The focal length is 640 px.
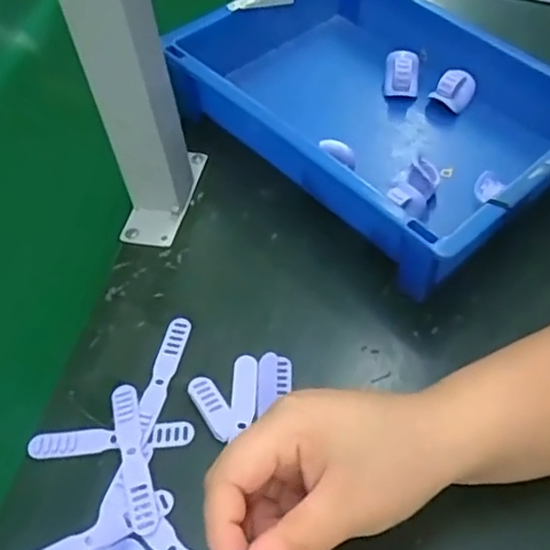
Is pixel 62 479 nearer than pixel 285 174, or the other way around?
pixel 62 479

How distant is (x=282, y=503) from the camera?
0.310 metres

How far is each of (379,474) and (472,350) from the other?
177 mm

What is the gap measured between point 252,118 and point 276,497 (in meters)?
0.276

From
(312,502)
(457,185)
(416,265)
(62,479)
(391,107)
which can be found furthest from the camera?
(391,107)

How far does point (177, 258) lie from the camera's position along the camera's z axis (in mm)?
475

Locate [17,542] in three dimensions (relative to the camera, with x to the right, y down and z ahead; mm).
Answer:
(-137, 145, 370)

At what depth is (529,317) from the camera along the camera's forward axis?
44.4 centimetres

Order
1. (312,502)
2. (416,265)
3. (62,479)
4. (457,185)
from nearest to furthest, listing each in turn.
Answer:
(312,502) → (62,479) → (416,265) → (457,185)

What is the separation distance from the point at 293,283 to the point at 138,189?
0.444 ft

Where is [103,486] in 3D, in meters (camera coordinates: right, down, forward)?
(-0.096, 0.121, 0.383)

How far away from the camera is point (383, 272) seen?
1.483 ft

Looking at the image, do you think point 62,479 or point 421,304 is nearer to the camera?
point 62,479

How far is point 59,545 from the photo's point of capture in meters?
0.364

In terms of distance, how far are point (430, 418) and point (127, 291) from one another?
9.89 inches

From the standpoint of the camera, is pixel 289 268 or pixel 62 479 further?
pixel 289 268

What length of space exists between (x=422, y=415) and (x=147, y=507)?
0.170m

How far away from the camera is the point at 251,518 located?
0.302m

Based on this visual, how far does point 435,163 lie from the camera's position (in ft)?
1.640

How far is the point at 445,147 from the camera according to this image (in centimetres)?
50.9

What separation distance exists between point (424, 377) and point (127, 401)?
0.187 metres

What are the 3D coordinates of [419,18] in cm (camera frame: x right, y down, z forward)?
(12.8, -22.5, 54.8)

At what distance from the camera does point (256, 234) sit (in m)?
0.489
